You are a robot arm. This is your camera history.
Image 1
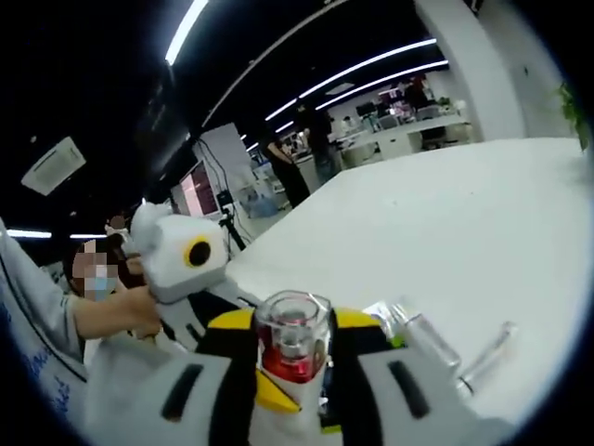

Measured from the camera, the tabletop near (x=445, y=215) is 33 centimetres away.
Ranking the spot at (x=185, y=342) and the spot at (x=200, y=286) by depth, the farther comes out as the spot at (x=200, y=286).
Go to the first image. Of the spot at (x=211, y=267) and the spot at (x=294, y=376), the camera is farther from the spot at (x=211, y=267).
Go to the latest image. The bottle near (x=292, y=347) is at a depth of 9 centimetres.
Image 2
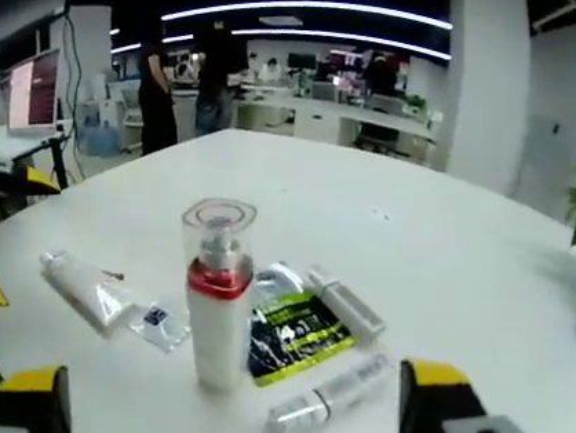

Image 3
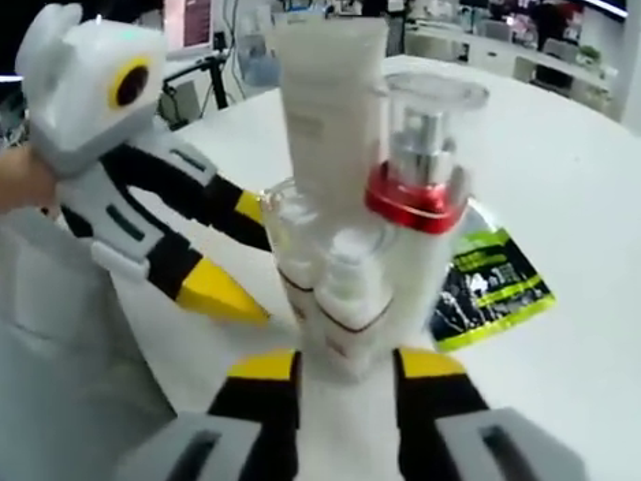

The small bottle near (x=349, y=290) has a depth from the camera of 10 centimetres.
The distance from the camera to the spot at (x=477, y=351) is 17 centimetres.
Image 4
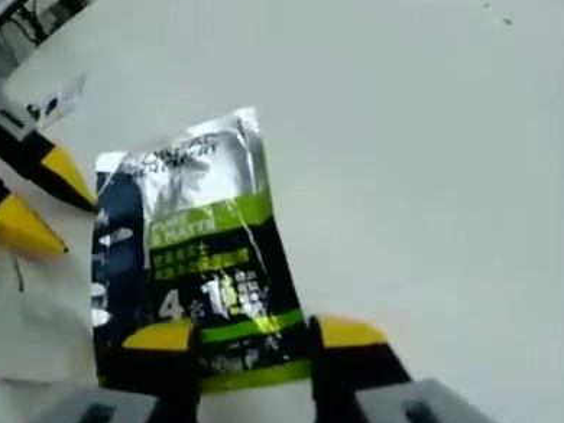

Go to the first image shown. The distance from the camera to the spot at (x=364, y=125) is 447 centimetres.
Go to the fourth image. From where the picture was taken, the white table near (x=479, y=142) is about 15 centimetres away.
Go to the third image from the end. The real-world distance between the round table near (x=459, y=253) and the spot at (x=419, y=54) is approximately 529 centimetres.
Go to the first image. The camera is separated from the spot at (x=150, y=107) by 55 centimetres.
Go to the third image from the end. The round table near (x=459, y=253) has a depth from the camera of 48 centimetres.
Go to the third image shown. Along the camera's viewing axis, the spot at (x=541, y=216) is 25 centimetres out.
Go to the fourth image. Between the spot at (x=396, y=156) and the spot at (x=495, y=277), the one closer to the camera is the spot at (x=495, y=277).
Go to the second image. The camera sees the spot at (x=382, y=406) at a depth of 22 centimetres.
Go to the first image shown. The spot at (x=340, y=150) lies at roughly 233 centimetres from the camera.
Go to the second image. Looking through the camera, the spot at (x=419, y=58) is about 432 centimetres away.
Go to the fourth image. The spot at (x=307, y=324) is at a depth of 13 centimetres.
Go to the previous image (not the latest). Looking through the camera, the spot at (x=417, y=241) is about 10 centimetres away.
